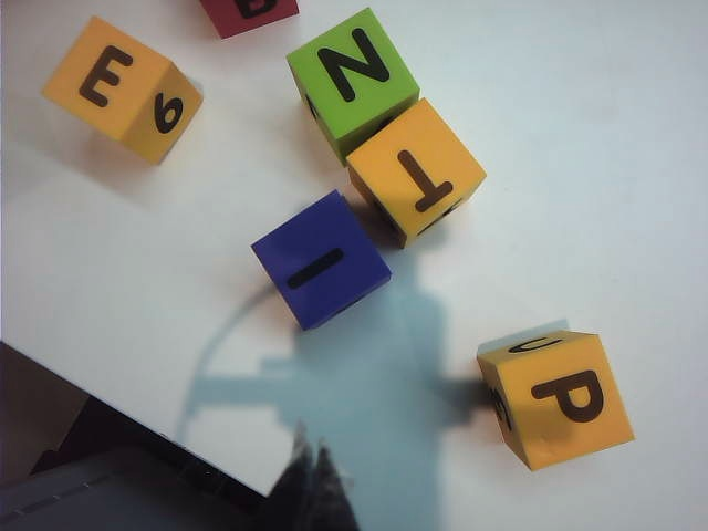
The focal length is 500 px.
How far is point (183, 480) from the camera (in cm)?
87.1
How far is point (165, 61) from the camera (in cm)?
25.7
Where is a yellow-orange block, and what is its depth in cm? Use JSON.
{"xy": [559, 397], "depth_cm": 23.5}
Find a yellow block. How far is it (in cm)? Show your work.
Location: (122, 90)
Opposite edges: (100, 131), (152, 48)
Size in the image = sqrt((152 - 100)**2 + (131 - 48)**2) = 98 px
Physical size ~ 5.0 cm
Depth = focal length * physical size / size in the image = 500 * 5.0 / 98 = 25.5 cm
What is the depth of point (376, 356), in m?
0.289
